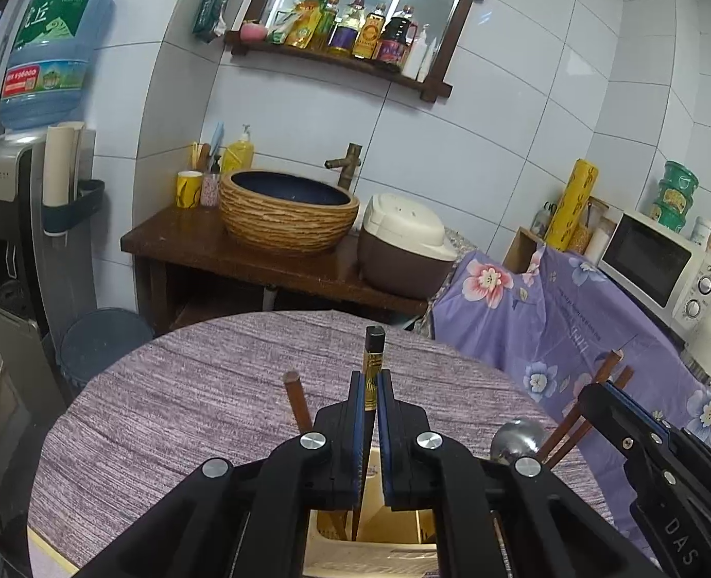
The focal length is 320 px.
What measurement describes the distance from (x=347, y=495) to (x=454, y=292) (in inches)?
29.24

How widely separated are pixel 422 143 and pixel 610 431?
107.0cm

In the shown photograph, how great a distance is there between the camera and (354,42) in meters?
0.748

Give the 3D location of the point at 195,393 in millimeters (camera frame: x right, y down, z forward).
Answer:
(-200, 127, 342)

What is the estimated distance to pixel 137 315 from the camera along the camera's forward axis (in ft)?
2.465

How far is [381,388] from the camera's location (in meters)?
0.109

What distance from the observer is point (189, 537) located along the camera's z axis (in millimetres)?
43

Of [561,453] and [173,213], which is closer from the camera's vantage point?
[561,453]

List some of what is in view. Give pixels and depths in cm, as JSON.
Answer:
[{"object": "black chopstick", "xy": [373, 353], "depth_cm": 12.4}]

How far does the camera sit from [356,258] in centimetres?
84.6

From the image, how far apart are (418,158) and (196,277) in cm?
84.7

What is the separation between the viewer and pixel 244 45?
0.734 meters

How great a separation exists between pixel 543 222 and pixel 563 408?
738 mm

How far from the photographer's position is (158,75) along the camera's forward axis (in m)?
0.514

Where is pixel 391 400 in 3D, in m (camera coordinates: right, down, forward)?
(0.011, 0.036, 0.098)

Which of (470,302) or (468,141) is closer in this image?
(470,302)

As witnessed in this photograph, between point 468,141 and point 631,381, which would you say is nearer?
point 631,381

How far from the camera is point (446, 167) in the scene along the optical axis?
103.9cm
